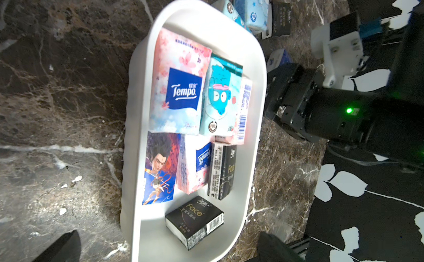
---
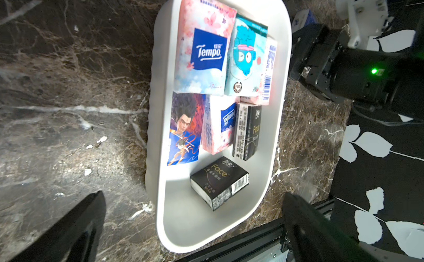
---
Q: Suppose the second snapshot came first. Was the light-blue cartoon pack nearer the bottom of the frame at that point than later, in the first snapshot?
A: No.
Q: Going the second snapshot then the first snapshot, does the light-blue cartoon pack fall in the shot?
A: Yes.
